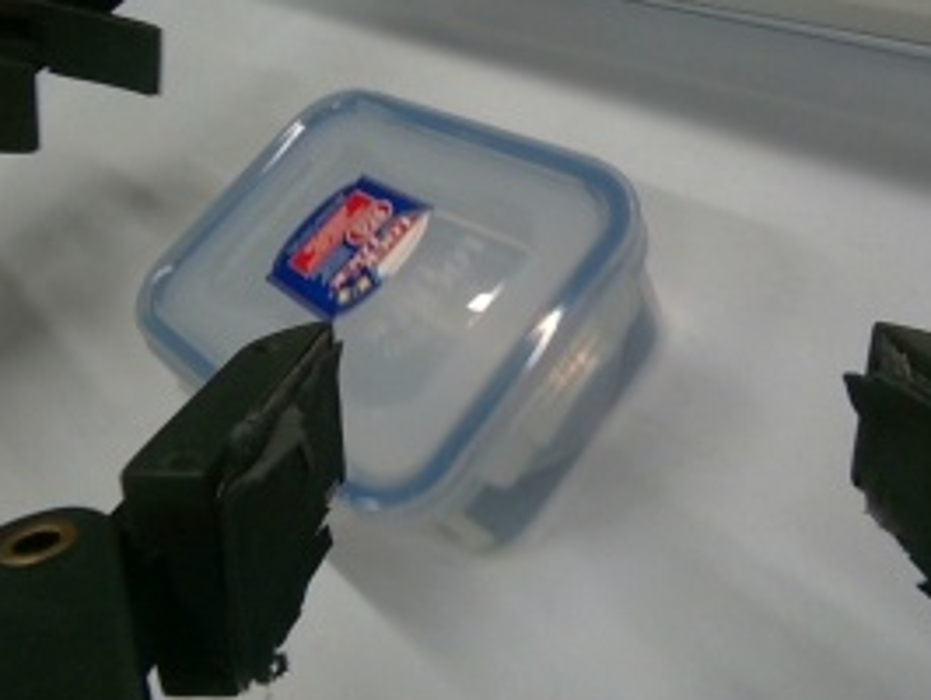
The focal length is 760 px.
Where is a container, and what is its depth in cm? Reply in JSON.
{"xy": [407, 225], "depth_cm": 17.7}
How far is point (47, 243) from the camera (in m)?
0.339
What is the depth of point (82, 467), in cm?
25.5
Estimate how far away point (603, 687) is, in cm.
15.9
